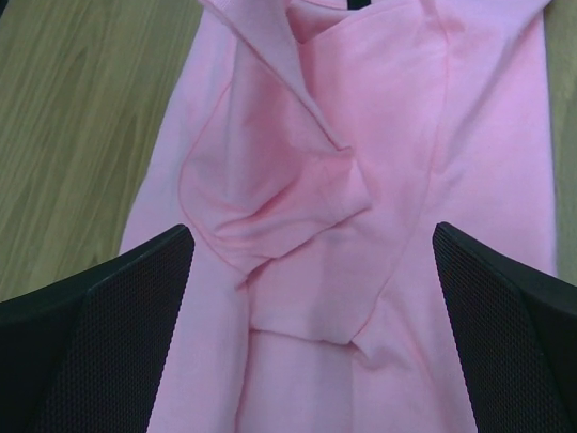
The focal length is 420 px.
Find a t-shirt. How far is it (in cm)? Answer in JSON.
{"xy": [296, 144], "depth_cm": 23.0}
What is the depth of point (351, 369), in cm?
20.0
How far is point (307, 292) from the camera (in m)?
0.21
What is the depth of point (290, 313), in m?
0.21
